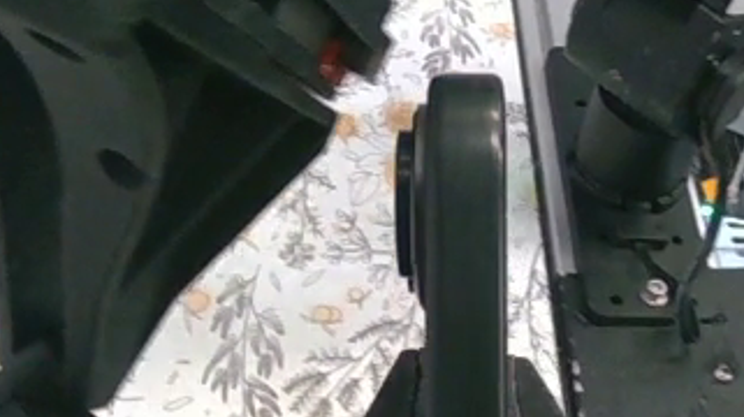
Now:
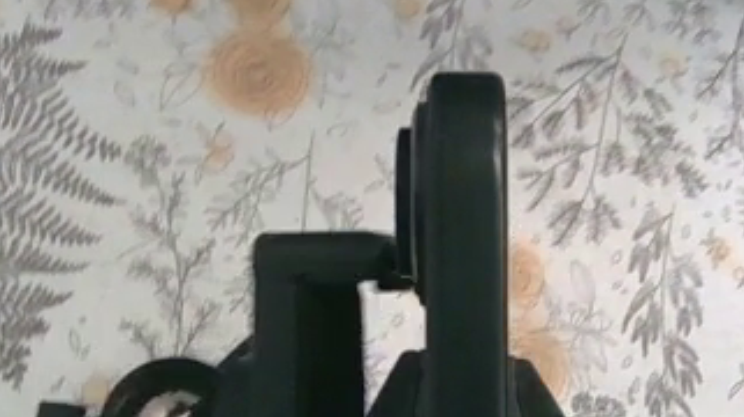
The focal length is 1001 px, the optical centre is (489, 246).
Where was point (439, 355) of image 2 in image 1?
on the gripper
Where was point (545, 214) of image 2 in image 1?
out of view
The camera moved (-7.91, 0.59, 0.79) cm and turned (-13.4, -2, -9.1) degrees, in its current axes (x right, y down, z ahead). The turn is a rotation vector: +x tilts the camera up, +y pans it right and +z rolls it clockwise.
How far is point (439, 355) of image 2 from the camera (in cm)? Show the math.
In image 1: it moves with the camera, so can't triangulate
Depth ≈ 9.2 cm
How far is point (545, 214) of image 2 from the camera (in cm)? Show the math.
In image 1: out of view, so can't triangulate
Depth ≈ 44.2 cm
